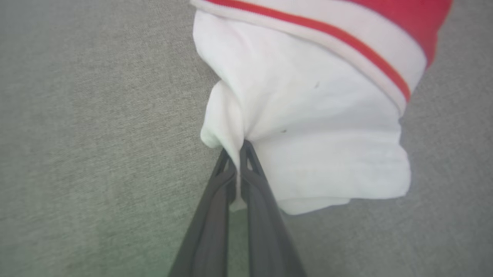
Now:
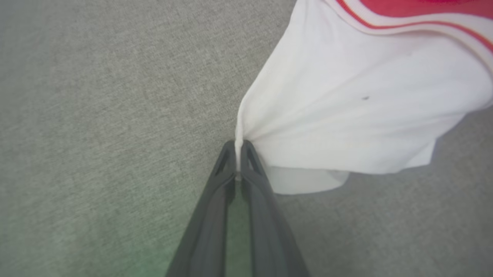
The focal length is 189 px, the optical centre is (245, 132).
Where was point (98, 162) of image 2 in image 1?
[122, 131]
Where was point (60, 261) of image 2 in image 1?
[71, 217]
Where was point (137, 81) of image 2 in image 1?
[164, 68]
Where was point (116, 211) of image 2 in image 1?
[133, 175]
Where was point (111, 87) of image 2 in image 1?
[140, 70]
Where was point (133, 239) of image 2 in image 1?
[145, 202]
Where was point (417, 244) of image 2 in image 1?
[401, 230]
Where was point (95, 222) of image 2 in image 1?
[112, 183]
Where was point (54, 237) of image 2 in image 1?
[69, 194]
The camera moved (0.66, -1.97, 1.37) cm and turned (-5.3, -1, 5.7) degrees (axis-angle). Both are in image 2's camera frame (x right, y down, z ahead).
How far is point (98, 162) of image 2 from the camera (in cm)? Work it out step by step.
In image 1: (122, 131)
Lens distortion: small
Without the rotation = (122, 131) rotated by (5.3, 1, -5.7) degrees = (126, 126)
Disparity in y = 126 - 162 = -36 px
Pixels from centre = 126 - 132 = -6 px
Depth = (focal length * move down - pixels from centre * move ahead) / disparity = (189 * (-1.97) - (-6) * 1.37) / (-36) = (-372.33 - (-8.22)) / (-36) = -364.11 / (-36) = 10.1 cm
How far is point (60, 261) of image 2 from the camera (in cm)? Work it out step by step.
In image 1: (71, 217)
Lens distortion: too large to triangulate
Estimated depth: about 8.7 cm
